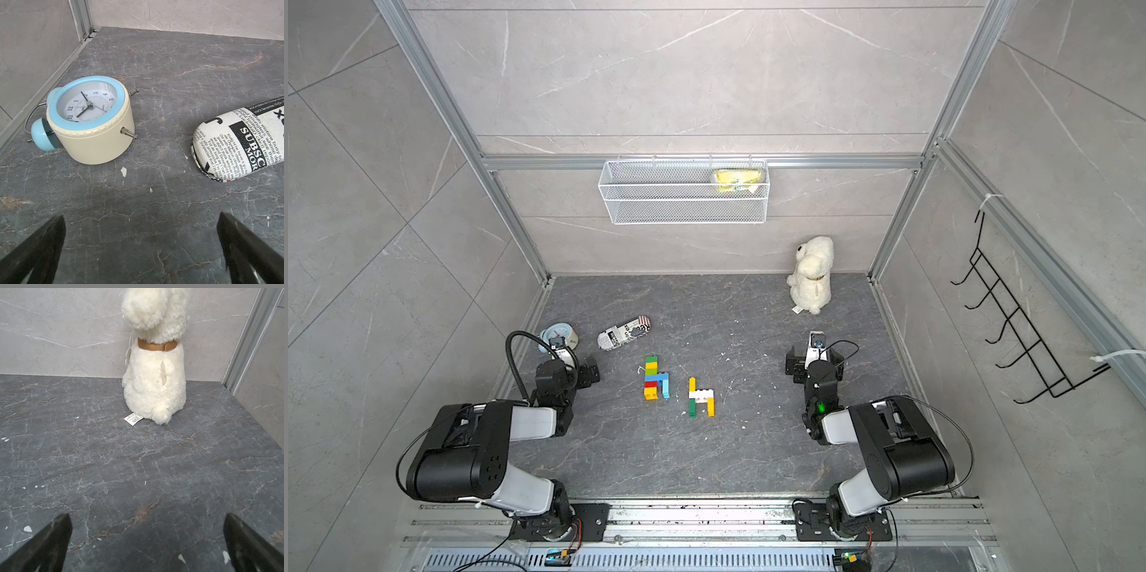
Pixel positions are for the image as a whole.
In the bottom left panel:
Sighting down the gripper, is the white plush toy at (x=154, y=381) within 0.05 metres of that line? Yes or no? yes
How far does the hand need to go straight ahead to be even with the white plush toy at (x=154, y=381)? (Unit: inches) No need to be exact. 8
